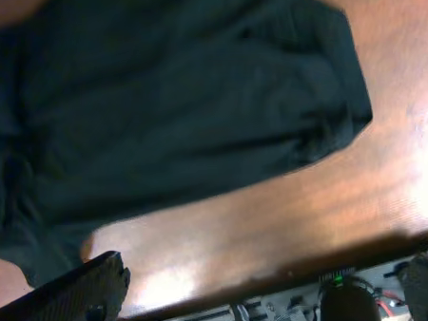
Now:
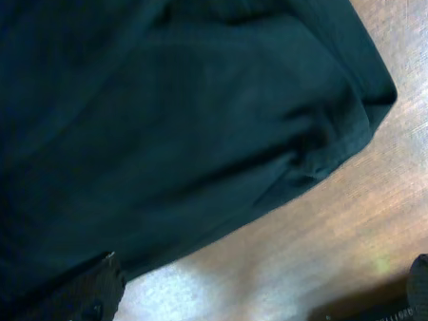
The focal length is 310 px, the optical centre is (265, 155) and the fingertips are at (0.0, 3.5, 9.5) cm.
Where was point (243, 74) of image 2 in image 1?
[281, 82]
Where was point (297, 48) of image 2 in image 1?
[319, 74]
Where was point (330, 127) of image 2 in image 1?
[328, 129]
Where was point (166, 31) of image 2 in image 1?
[243, 44]
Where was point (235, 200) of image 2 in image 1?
[250, 165]
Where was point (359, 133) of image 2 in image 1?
[345, 137]
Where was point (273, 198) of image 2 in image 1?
[278, 169]
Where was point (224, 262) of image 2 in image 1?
[224, 214]
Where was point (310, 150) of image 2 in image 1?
[311, 140]
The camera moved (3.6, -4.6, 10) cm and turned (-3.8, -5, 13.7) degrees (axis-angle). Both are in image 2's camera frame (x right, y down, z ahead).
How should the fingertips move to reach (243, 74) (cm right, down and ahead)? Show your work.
In image 1: (281, 82)
Lens distortion: small
With the camera's turn undone = (281, 82) rotated by (3.8, 5, -13.7) degrees = (288, 55)
Shift in x = 288 − 243 = 45 px
Pixels from centre = 288 − 265 = 23 px
Depth = (focal length × move right − pixels from centre × move ahead) / shift = (310 × 3.6 − 23 × 10) / 45 = (1116 − 230) / 45 = 886 / 45 = 19.7 cm
Right of the camera = (x − centre x) × depth / focal length = (243 − 265) × 19.7 / 310 = -1.4 cm
Down from the camera = (y − centre y) × depth / focal length = (74 − 155) × 19.7 / 310 = -5.1 cm
Offset = (right, down, depth) − fingertips = (-1.4, -5.1, 19.7) − (0.0, 3.5, 9.5) = (-1.4, -8.6, 10.2) cm
Would the fingertips close on that exact spot? no
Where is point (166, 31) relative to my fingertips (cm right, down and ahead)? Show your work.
In image 1: (243, 44)
Lens distortion: small
With the camera's turn undone = (243, 44) rotated by (3.8, 5, -13.7) degrees = (241, 27)
Shift in x = 241 − 166 = 75 px
Pixels from centre = 241 − 265 = -24 px
Depth = (focal length × move right − pixels from centre × move ahead) / shift = (310 × 3.6 − (-24) × 10) / 75 = (1116 − (-240)) / 75 = 1356 / 75 = 18.1 cm
Right of the camera = (x − centre x) × depth / focal length = (166 − 265) × 18.1 / 310 = -5.8 cm
Down from the camera = (y − centre y) × depth / focal length = (31 − 155) × 18.1 / 310 = -7.2 cm
Offset = (right, down, depth) − fingertips = (-5.8, -7.2, 18.1) − (0.0, 3.5, 9.5) = (-5.8, -10.7, 8.6) cm
Would the fingertips close on that exact spot? no
